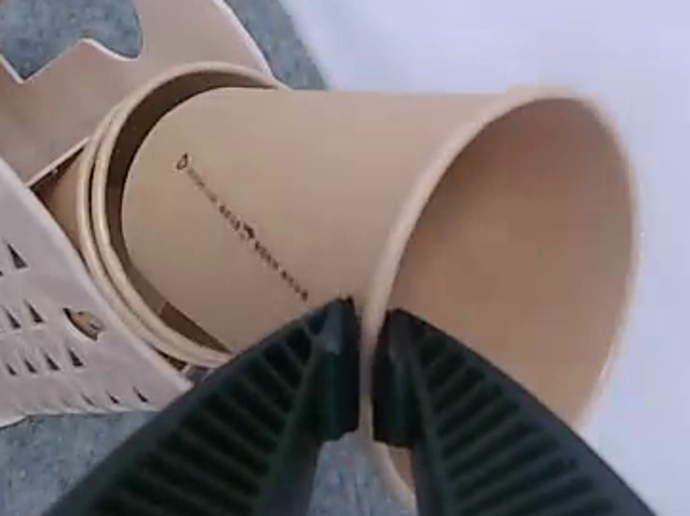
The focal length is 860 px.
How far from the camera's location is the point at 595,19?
0.38 meters

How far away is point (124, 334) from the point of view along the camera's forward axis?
21.1 cm

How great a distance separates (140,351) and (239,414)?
0.11 metres

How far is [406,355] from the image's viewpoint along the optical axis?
0.398ft

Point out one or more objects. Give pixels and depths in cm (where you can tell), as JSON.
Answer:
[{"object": "brown paper cup", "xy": [361, 204]}, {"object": "nested cups", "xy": [113, 242], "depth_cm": 21.5}]

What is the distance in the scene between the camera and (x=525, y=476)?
3.75 inches

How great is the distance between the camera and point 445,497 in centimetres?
9.5

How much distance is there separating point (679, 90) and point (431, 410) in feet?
1.04

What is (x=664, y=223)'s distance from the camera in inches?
16.52

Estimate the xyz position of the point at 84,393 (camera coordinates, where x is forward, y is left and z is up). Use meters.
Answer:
(0.258, 0.073, -0.038)

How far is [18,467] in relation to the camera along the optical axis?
13.11 inches

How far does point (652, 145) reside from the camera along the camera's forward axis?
0.40 m

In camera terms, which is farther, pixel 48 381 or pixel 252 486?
pixel 48 381

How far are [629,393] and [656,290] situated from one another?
80 mm

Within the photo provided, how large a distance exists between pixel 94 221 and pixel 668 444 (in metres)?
0.40

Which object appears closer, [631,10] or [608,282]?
[608,282]

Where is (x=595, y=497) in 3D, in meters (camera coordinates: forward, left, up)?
(0.091, -0.026, -0.025)

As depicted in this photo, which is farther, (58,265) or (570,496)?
(58,265)
